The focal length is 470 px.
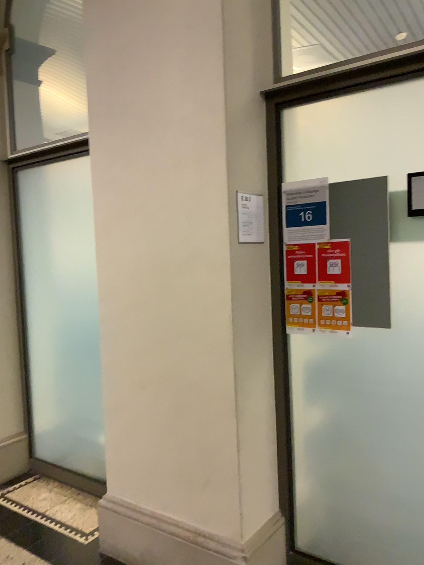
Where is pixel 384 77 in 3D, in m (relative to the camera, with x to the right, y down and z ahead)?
(0.67, -0.77, 1.81)

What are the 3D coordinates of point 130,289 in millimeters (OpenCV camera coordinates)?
(-383, 61, 2232)

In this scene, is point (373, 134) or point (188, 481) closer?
point (373, 134)

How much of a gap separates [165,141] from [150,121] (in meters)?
0.13

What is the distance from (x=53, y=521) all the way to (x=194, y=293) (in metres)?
1.64

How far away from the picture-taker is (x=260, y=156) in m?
1.99

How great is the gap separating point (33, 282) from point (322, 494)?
233 cm

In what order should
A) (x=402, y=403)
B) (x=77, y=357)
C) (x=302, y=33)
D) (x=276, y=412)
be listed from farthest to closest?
(x=77, y=357) > (x=302, y=33) > (x=276, y=412) > (x=402, y=403)

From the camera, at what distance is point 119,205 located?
7.34 ft

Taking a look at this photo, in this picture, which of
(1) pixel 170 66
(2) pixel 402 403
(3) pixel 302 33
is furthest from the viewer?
(3) pixel 302 33

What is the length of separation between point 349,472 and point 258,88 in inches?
66.3

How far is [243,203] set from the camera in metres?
1.95

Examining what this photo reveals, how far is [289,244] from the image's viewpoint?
6.91 ft

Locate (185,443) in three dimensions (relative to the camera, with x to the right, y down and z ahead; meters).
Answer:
(-0.11, 0.75, 2.10)

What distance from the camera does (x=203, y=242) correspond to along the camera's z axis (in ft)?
6.45

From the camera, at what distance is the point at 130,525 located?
230 cm

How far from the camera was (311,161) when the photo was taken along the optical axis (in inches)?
80.7

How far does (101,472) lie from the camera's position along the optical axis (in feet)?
9.53

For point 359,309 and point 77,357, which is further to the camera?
point 77,357

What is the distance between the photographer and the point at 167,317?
211cm

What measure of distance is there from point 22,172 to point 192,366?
2058 millimetres

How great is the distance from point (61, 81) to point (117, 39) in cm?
145
